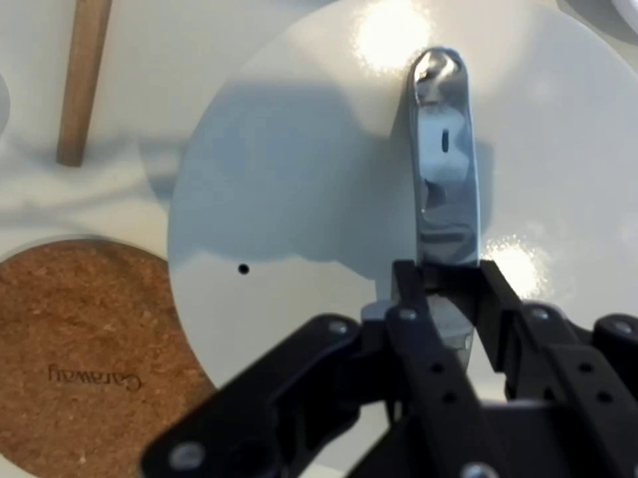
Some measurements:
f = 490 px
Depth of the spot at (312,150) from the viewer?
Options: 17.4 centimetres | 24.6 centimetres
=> 17.4 centimetres
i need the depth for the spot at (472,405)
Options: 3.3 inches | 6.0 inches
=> 3.3 inches
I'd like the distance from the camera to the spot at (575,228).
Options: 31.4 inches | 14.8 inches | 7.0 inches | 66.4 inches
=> 7.0 inches
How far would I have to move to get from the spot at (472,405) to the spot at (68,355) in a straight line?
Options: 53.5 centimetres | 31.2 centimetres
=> 31.2 centimetres
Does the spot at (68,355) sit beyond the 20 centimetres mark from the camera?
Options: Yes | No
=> Yes
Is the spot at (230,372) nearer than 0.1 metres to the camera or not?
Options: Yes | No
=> No
